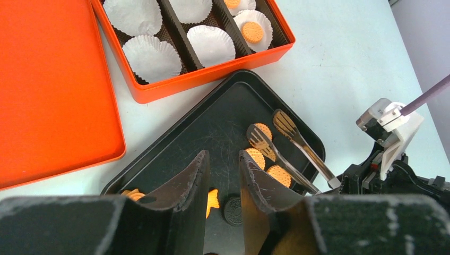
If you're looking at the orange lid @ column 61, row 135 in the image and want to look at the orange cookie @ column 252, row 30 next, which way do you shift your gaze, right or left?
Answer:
right
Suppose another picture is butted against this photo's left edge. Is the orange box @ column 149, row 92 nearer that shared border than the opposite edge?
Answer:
yes
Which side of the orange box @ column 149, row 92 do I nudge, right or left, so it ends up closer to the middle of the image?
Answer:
left
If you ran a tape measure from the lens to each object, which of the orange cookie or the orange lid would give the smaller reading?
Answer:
the orange lid
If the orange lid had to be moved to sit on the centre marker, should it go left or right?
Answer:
right
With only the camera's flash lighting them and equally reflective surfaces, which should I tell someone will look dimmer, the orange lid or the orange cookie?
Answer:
the orange cookie
